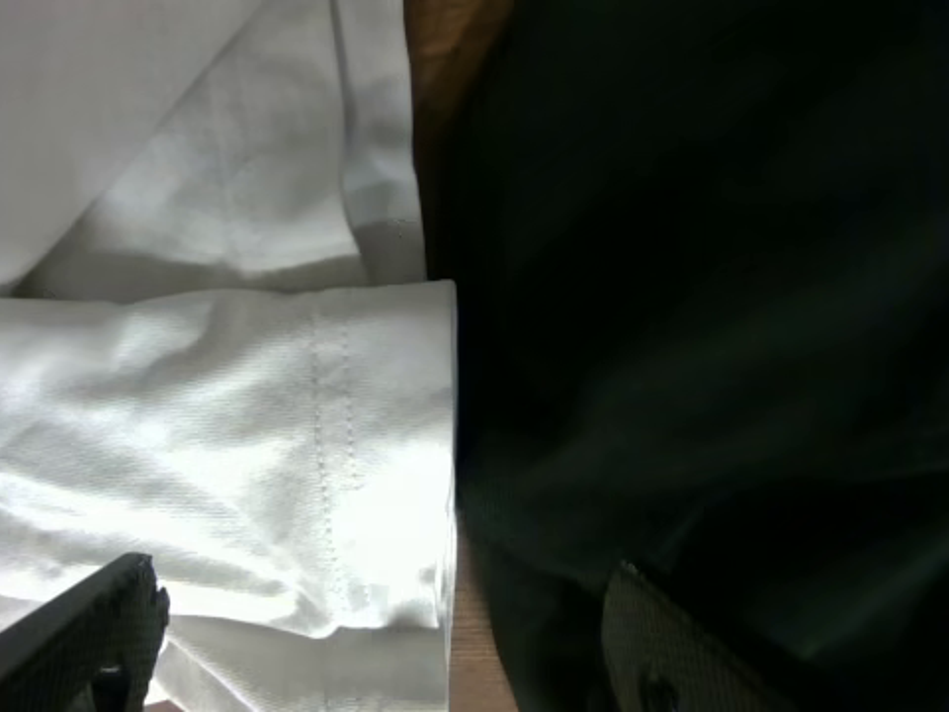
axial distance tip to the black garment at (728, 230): 3 cm
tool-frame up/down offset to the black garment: up: 5 cm
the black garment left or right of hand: right
